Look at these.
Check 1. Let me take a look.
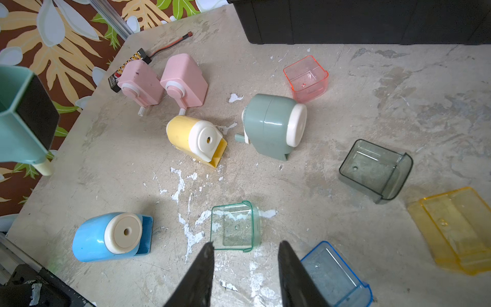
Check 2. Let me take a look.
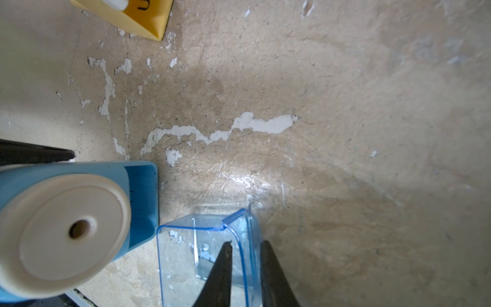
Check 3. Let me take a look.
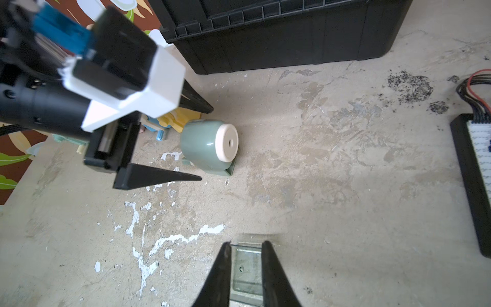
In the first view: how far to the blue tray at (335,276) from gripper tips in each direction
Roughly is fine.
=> Should be 10 centimeters right, 11 centimeters down and 5 centimeters forward.
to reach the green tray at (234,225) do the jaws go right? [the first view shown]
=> no
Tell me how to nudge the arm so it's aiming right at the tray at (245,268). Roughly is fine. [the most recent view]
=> Move 0 centimeters right and 13 centimeters down to align with the tray at (245,268).
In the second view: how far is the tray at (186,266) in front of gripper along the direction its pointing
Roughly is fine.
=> That'd be 2 centimeters.
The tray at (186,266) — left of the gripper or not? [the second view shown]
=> yes
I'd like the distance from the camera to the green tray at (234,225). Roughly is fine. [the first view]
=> That's 25 centimeters.
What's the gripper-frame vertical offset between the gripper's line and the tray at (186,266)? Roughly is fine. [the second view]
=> I'd say 4 centimeters down.
